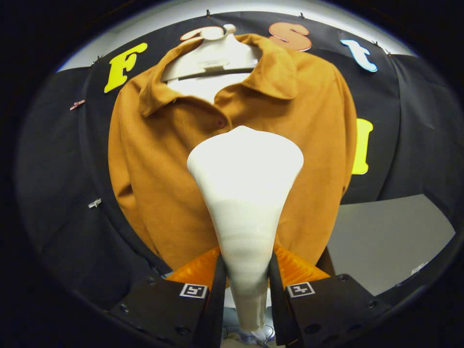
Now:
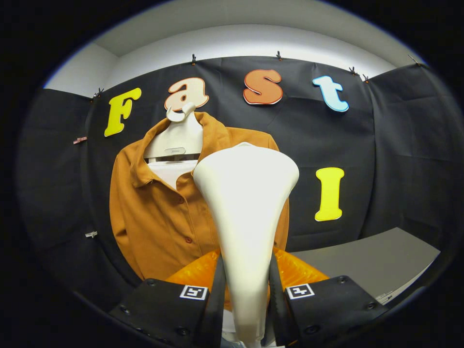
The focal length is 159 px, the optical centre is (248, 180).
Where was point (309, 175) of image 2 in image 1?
hidden
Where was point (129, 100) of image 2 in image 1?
[132, 54]
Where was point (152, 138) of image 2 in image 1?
[175, 58]
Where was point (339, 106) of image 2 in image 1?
[368, 66]
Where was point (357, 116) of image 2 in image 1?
[385, 80]
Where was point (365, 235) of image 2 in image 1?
[384, 197]
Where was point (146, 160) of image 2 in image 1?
[165, 82]
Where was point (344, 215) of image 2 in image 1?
[369, 171]
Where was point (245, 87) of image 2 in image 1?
[270, 34]
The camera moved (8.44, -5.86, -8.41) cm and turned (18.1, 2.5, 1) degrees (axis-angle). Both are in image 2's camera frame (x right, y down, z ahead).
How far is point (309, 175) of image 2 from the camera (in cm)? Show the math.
Match in image 1: hidden, so can't triangulate
Estimated depth ~ 78.3 cm
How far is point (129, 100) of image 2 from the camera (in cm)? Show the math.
Match in image 1: (132, 54)
Lens distortion: too large to triangulate
Estimated depth ~ 68.5 cm
